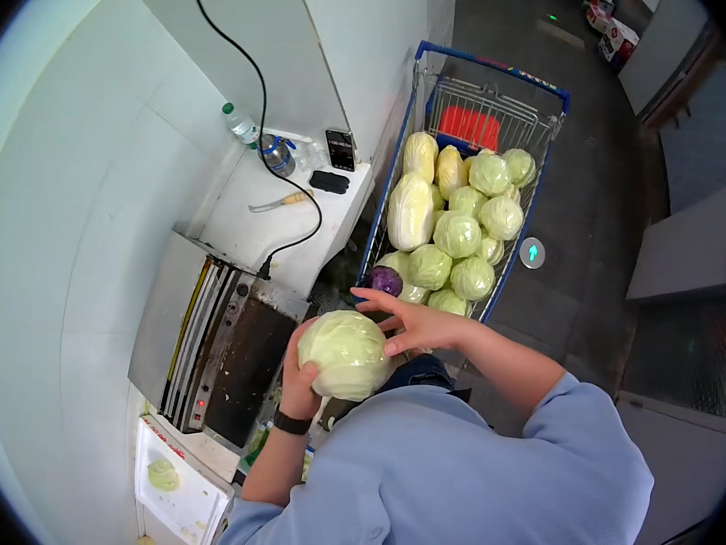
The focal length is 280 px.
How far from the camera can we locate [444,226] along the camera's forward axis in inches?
26.56

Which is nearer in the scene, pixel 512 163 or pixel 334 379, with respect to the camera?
pixel 334 379

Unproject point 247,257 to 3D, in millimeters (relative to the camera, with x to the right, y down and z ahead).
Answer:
(-327, -41, 742)

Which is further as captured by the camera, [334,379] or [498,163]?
[498,163]

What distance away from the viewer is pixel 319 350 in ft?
1.121

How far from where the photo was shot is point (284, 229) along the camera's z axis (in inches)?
29.07

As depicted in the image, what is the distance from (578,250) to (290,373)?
5.327 ft

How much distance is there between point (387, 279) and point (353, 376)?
0.407 meters

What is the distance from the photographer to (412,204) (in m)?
0.748

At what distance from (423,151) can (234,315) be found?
680mm

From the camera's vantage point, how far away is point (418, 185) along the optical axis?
0.739m

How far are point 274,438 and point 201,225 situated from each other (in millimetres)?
703

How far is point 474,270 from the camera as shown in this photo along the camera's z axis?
66.7cm

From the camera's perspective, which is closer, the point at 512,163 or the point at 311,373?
the point at 311,373

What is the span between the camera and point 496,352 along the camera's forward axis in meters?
0.336

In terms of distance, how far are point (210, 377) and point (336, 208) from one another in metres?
0.557

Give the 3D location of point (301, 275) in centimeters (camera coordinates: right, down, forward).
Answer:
(-16.0, 0.7, 71.9)

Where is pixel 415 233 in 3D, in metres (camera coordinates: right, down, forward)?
(0.148, -0.109, 0.769)

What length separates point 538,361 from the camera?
32.0 cm

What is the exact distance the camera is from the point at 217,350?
23.76 inches

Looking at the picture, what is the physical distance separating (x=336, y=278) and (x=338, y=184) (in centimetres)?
54.2
